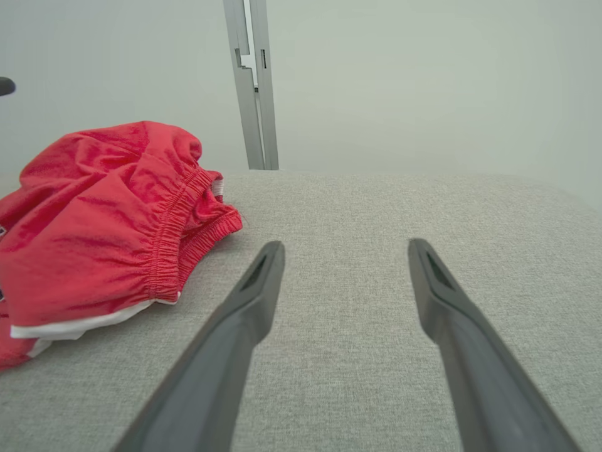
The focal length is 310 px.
pixel 410,184 depth from viewpoint: 415mm
depth reading for pixel 375,349: 203mm
closer to camera (pixel 49,382 vs pixel 115,147): pixel 49,382
pixel 37,180 depth (from camera): 247mm
measured depth of pixel 232,275: 264mm
range to pixel 288,16: 600mm
d(pixel 375,349, pixel 410,184): 273mm
pixel 232,275 / pixel 288,16 distance: 562mm
